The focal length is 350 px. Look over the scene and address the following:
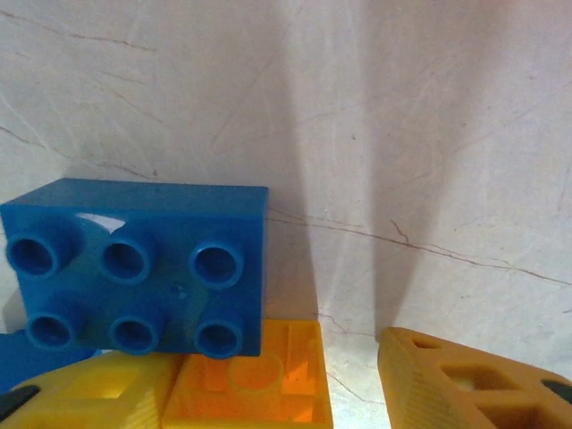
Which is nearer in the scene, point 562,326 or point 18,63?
point 18,63

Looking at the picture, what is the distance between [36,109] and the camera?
74mm

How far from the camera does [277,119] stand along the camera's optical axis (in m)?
0.074

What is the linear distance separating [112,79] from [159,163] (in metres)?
0.019

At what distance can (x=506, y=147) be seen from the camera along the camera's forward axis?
2.96 inches

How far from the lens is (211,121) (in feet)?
0.244

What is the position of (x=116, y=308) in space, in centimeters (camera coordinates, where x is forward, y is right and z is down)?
(6.7, -3.2, 1.8)

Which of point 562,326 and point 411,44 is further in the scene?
point 562,326

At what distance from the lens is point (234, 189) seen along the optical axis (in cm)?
7.7

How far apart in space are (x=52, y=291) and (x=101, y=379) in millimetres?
20

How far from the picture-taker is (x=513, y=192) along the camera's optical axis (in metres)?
0.079

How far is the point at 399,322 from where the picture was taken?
0.092m

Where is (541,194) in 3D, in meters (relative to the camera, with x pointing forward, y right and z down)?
(0.079, 0.059, -0.005)

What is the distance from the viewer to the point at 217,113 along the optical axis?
0.242 ft

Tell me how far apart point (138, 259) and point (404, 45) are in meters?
0.065
